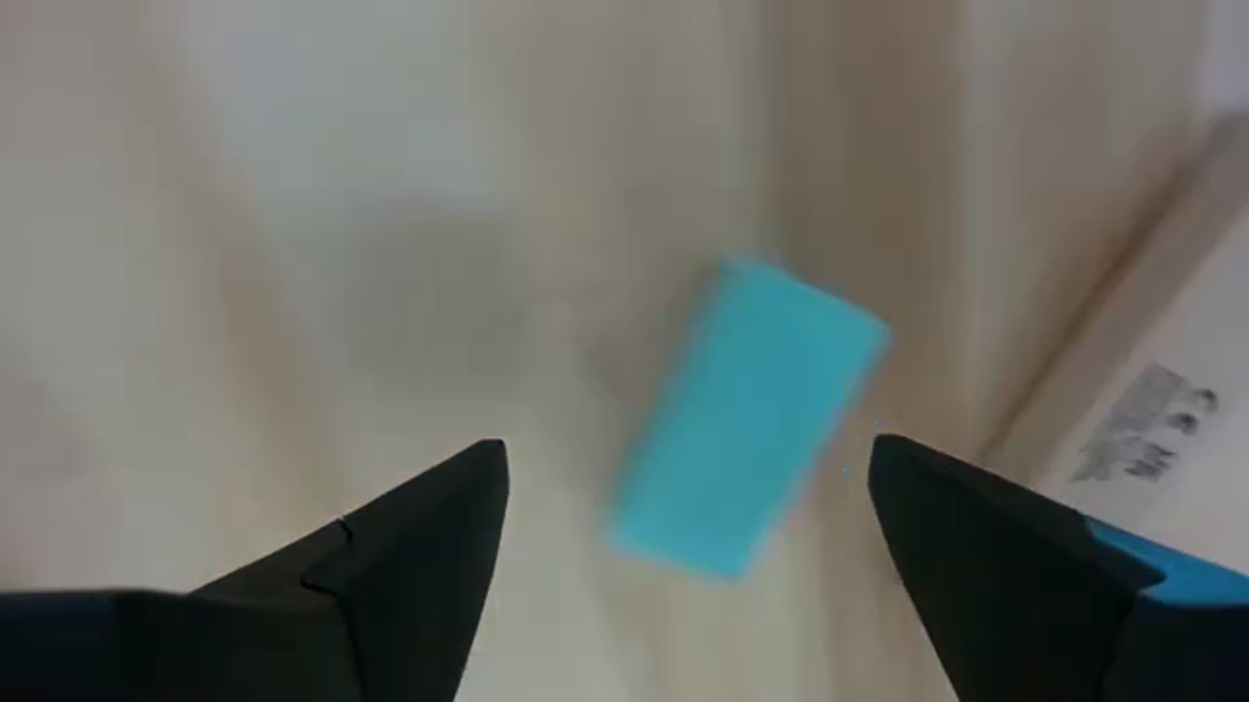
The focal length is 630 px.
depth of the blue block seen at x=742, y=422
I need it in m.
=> roughly 0.124m
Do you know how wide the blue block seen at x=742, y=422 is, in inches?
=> roughly 1.3in
